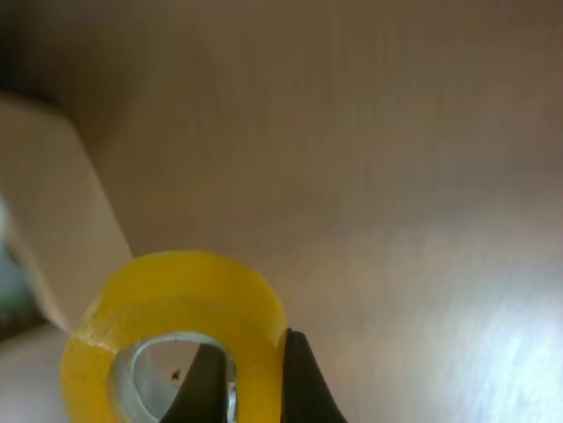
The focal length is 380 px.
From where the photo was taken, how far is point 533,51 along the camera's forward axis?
26.9cm

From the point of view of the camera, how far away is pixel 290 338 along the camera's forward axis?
0.284ft

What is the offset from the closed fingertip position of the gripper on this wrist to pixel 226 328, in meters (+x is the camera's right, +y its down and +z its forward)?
(-0.005, -0.009, -0.013)

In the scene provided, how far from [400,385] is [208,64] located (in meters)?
0.28

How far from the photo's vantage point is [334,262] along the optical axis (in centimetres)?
28.2

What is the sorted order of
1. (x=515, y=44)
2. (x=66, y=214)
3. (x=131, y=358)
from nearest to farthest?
(x=131, y=358)
(x=66, y=214)
(x=515, y=44)

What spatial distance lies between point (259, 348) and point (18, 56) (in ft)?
1.08

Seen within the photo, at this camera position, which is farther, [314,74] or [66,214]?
[314,74]

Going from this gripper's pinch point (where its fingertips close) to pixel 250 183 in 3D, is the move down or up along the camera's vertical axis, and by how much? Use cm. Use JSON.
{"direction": "up", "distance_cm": 5.5}

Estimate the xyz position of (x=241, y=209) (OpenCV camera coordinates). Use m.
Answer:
(-0.031, -0.001, 0.284)

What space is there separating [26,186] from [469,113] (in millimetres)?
295

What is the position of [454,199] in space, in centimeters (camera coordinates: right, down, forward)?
(12.1, -0.9, 27.6)

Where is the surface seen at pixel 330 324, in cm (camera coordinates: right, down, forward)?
(3.5, 8.4, 28.4)

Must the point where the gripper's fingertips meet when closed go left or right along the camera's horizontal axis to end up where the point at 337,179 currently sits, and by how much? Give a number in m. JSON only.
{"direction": "right", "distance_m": 0.046}

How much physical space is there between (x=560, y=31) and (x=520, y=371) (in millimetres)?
236

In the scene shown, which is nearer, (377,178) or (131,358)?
(131,358)

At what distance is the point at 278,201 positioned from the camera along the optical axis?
0.927ft

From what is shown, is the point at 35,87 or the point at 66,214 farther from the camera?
the point at 35,87

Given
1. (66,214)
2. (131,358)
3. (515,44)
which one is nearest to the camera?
(131,358)

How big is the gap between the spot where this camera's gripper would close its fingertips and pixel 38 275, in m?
0.17

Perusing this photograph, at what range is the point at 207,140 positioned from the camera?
0.930 ft

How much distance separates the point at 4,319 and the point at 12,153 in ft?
0.53

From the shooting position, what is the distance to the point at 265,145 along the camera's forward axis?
0.923 feet

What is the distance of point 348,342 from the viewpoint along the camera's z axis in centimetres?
28.4

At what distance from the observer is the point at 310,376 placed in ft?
0.23

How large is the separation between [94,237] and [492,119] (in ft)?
0.95

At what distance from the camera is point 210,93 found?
282 mm
